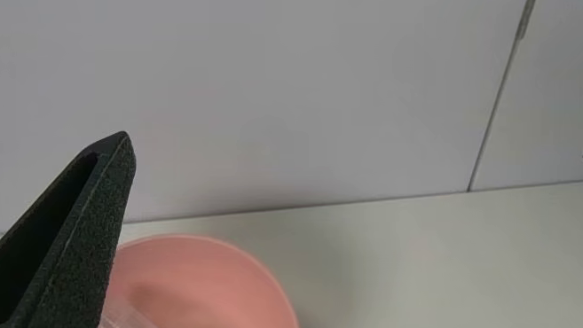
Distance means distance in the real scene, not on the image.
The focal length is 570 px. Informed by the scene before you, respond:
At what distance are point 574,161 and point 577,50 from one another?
4.83 inches

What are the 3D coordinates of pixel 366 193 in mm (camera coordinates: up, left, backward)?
(-23, -60, -448)

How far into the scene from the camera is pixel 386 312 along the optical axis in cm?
39.7

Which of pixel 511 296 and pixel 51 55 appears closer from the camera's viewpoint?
pixel 51 55

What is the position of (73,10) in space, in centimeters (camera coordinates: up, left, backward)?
(7.9, 11.1, -29.7)

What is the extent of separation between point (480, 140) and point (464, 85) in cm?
6.0

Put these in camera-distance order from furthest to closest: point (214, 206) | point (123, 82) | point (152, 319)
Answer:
point (214, 206) → point (152, 319) → point (123, 82)

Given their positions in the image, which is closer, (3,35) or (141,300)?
(3,35)

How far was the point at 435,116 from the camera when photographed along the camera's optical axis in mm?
385

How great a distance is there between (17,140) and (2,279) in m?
0.313

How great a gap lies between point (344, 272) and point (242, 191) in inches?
3.80

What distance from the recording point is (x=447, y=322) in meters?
0.391

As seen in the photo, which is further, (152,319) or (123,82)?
(152,319)

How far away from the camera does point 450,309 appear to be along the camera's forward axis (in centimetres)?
39.6

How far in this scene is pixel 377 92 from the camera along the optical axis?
1.190 ft

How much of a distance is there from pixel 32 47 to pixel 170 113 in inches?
3.39

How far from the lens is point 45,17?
0.979ft

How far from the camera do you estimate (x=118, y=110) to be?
0.355 m

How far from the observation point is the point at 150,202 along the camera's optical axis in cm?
43.1

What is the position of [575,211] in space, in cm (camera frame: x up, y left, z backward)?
(-3.7, -22.4, -44.0)

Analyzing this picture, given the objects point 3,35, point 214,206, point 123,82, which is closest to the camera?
point 3,35

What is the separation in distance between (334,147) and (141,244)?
145mm

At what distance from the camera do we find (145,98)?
0.349m
